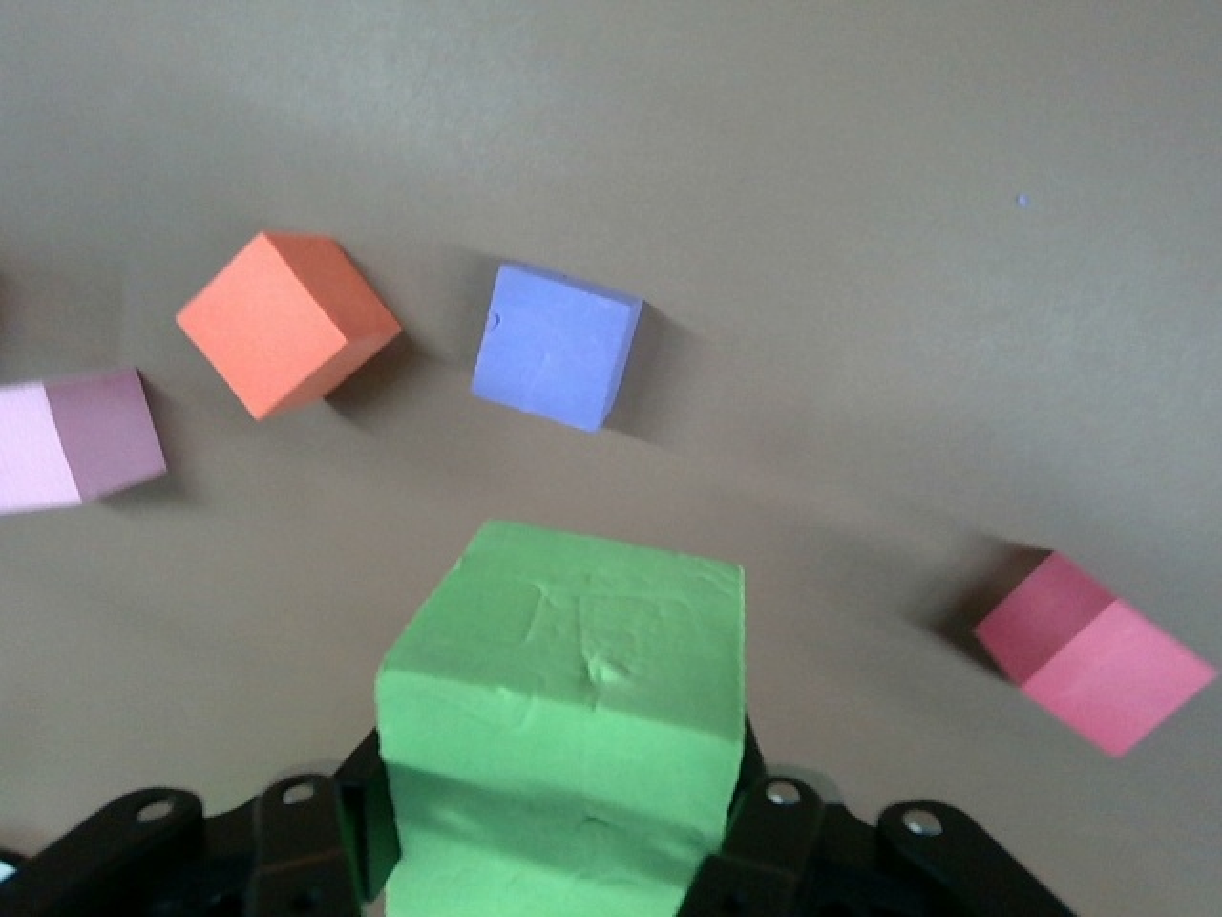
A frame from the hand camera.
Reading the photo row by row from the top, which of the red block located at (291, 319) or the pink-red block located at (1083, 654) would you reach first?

the red block

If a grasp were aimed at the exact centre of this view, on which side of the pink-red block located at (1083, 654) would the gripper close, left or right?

left

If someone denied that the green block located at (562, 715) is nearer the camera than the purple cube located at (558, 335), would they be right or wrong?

wrong

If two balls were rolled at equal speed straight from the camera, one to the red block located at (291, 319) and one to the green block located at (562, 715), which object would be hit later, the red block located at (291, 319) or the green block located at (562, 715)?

the red block

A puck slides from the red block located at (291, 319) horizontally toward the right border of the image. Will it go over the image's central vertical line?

yes

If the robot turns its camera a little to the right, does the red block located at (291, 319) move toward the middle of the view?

no

